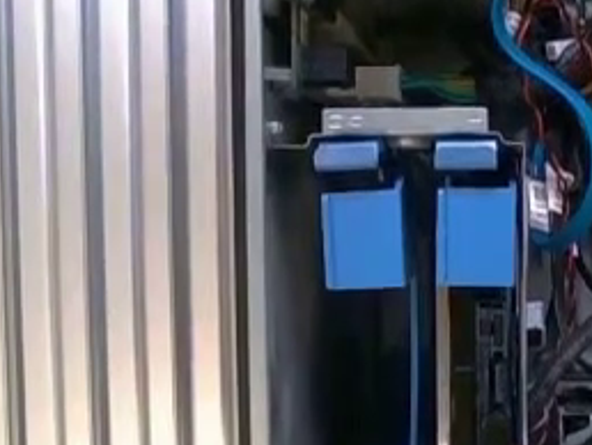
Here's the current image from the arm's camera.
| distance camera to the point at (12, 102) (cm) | 43.3 |
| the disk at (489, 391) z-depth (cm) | 24.2 |
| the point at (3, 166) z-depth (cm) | 43.4 |
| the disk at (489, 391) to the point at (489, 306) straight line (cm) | 2.3 |
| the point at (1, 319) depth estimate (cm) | 43.1 |
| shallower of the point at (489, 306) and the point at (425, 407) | point at (489, 306) |
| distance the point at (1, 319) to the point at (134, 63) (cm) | 13.0 |
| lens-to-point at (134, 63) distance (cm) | 42.0 |
